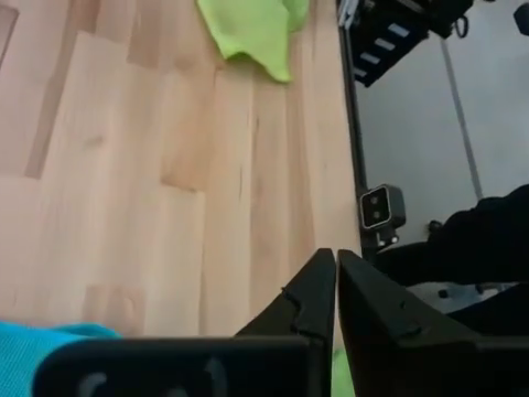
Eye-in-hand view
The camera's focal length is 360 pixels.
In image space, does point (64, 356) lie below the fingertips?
yes
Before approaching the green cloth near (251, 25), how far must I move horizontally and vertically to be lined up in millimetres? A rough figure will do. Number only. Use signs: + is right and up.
(-76, +111)
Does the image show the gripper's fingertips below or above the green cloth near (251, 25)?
below
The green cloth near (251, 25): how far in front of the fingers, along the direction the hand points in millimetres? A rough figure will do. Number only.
399
